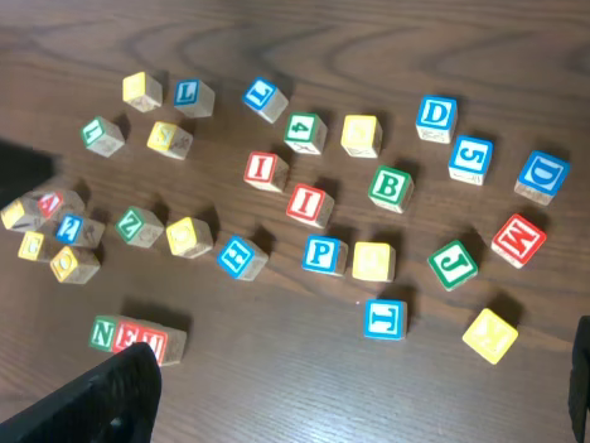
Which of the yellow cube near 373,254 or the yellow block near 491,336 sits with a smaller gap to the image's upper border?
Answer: The yellow cube
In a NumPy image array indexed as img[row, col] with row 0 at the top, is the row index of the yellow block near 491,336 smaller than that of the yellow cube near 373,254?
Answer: No
